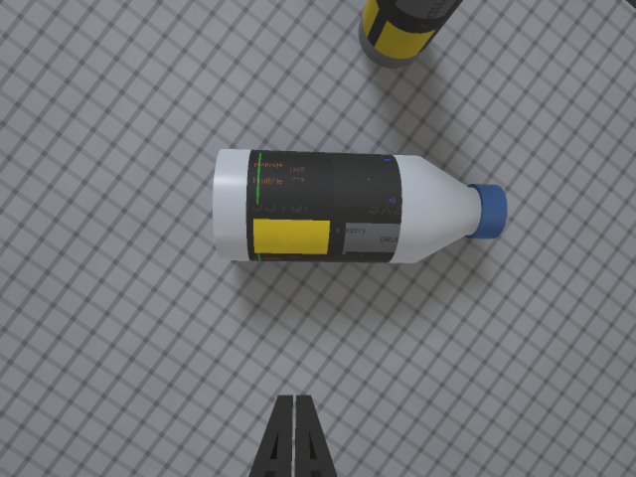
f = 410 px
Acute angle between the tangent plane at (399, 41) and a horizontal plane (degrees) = 90
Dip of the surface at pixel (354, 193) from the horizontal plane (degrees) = 11
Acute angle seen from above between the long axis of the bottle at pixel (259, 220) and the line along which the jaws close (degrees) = 0
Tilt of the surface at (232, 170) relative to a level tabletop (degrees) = 32
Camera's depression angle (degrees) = 85
